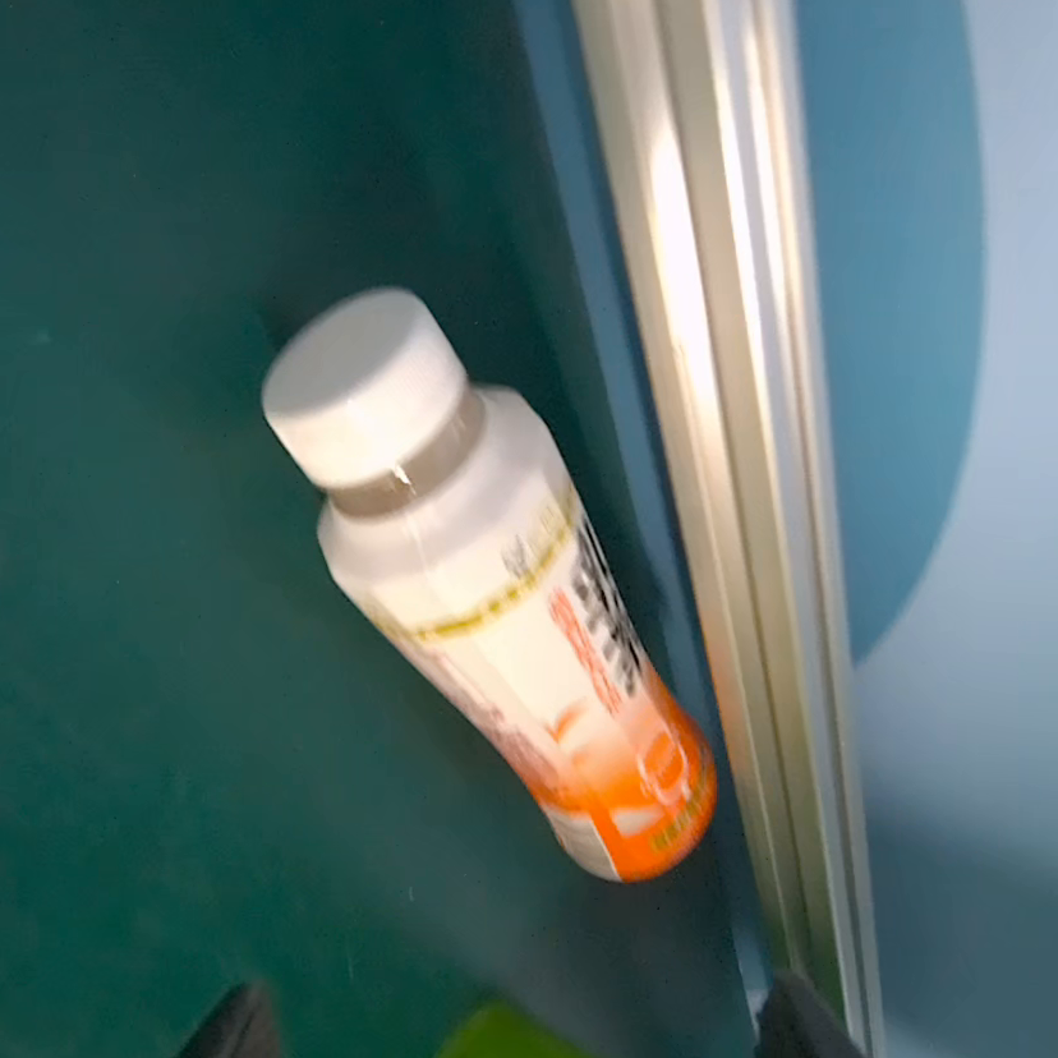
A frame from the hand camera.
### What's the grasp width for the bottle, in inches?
2.1

